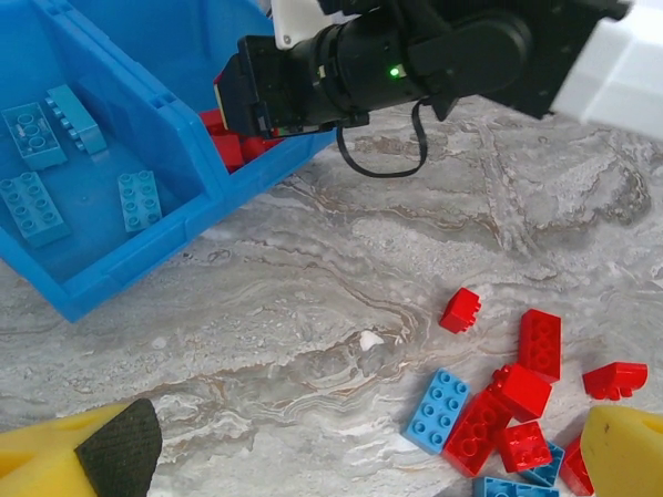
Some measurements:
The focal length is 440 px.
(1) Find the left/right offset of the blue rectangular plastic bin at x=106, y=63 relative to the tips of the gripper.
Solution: left by 20.8 centimeters
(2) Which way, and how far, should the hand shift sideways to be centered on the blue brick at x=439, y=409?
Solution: right by 6.2 centimeters
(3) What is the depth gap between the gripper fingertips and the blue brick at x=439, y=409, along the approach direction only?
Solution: 20.5 centimeters
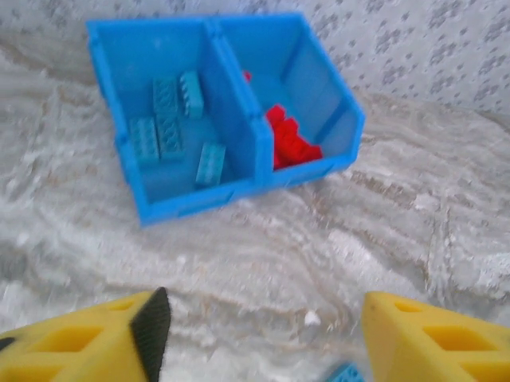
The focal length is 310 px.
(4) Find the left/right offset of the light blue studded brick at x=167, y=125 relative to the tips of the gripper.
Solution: left by 13.3 centimeters
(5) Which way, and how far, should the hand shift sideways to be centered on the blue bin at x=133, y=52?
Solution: left by 17.2 centimeters
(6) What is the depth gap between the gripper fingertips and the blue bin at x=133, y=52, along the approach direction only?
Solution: 37.9 centimeters
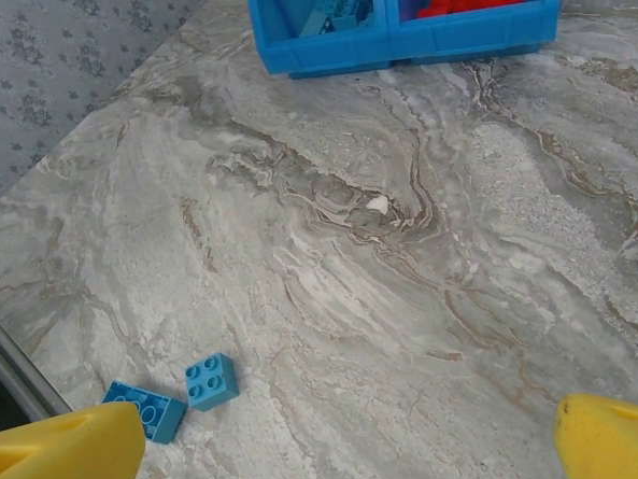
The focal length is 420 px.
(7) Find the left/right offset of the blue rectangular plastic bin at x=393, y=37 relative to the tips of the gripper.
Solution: right by 5.0 centimeters
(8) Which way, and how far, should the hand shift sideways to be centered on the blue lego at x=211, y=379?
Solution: left by 9.9 centimeters
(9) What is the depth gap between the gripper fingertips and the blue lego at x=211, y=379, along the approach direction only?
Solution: 17.5 centimeters
